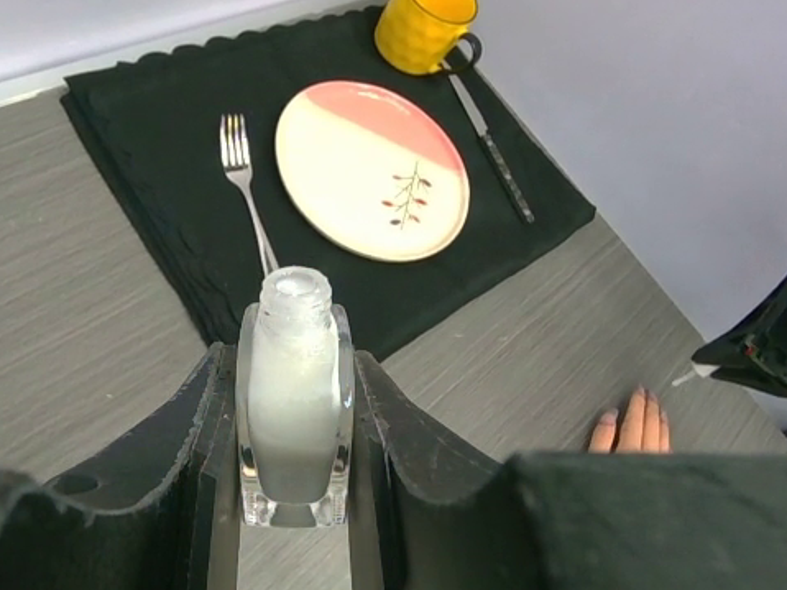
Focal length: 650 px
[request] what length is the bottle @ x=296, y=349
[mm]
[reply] 47 millimeters.
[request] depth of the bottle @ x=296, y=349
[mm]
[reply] 110 millimeters.
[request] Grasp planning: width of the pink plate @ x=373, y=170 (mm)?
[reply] 208 millimeters.
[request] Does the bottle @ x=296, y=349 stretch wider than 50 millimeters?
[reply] No.
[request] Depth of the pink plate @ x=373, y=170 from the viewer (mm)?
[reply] 639 millimeters.
